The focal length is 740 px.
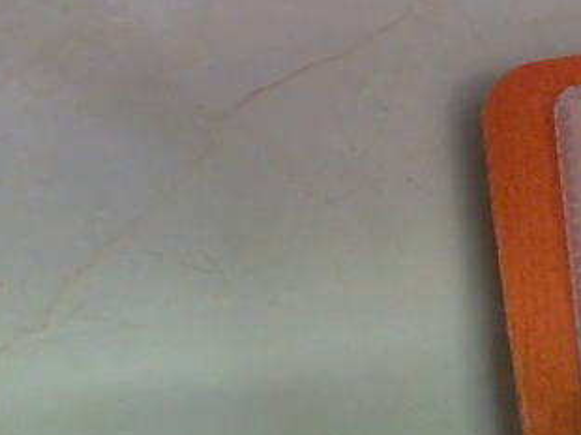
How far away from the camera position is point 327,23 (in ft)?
0.326

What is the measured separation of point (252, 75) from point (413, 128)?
2.4cm

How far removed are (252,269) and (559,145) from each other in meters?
0.046

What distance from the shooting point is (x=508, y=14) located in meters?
0.104

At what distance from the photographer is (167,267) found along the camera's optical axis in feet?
0.324

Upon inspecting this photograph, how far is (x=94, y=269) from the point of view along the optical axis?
0.319 feet

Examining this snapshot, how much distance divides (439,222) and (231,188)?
2.9cm

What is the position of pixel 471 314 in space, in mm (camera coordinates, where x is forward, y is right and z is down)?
(107, 25, 13)

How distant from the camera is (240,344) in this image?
0.334ft

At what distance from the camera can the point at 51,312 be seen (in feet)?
0.317

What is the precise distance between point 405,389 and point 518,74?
0.046 metres

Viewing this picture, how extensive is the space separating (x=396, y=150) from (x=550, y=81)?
23 millimetres

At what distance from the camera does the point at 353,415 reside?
10.5 cm

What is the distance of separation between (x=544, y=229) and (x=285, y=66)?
42mm

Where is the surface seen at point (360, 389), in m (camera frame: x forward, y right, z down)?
(0.105, 0.009, 0.023)

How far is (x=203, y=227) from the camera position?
0.099 m

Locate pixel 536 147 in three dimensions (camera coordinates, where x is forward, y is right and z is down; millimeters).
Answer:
(102, 33, -10)

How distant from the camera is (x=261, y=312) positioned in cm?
10.2
